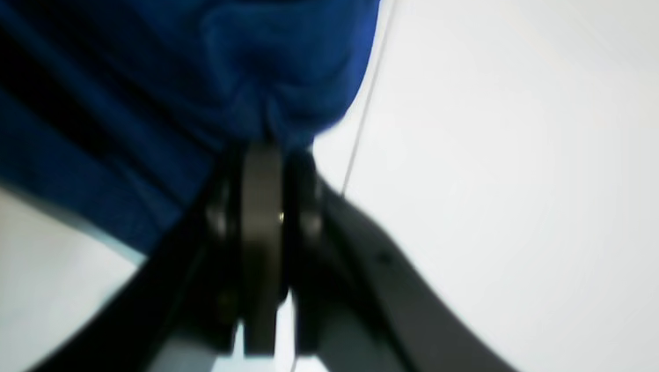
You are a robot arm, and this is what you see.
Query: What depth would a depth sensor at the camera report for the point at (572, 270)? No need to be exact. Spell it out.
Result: two hundred thirty millimetres
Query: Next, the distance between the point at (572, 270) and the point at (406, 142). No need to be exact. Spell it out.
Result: ninety-nine millimetres
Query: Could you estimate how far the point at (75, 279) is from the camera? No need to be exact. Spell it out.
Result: one hundred seventy-three millimetres
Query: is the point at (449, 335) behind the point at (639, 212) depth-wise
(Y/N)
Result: N
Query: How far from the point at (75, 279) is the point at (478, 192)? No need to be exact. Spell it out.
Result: one hundred sixty-nine millimetres
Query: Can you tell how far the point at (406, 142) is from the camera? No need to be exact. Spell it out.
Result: two hundred six millimetres
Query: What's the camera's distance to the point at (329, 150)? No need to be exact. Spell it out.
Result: one hundred ninety-eight millimetres
